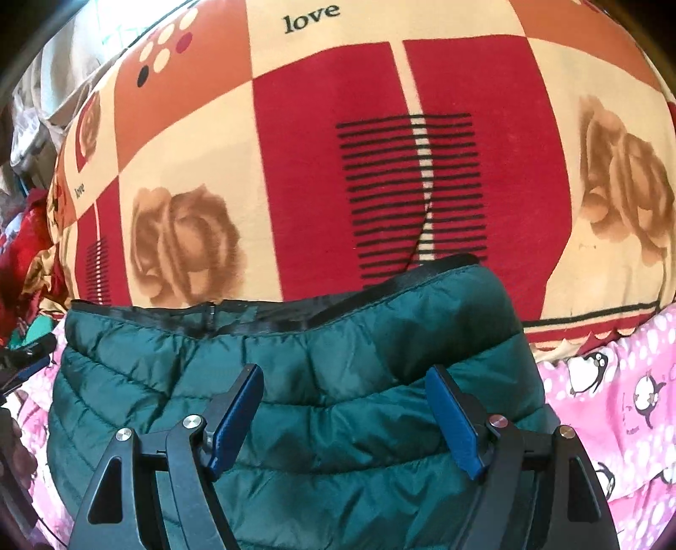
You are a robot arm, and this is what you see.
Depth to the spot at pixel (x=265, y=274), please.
22.4 cm
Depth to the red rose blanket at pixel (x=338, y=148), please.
17.6 cm
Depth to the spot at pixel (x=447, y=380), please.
9.9 cm
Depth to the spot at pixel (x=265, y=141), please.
18.5 cm
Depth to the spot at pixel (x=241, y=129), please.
18.4 cm
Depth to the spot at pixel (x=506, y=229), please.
16.8 cm
